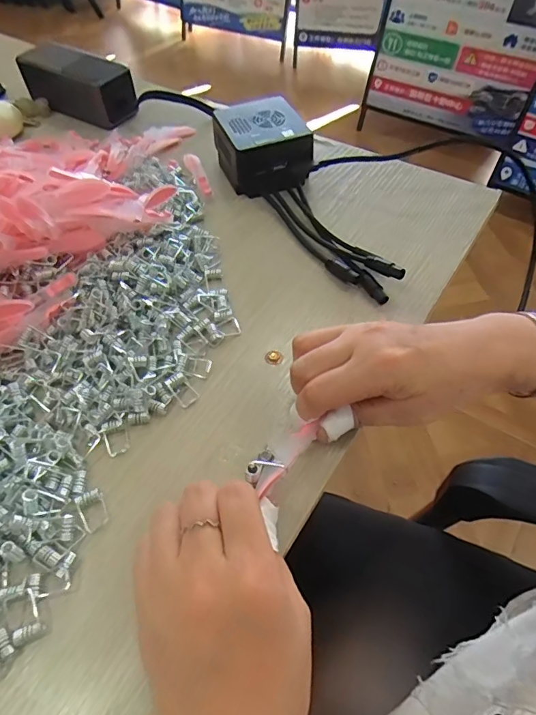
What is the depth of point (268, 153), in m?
0.412
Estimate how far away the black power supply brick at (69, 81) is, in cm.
51.8
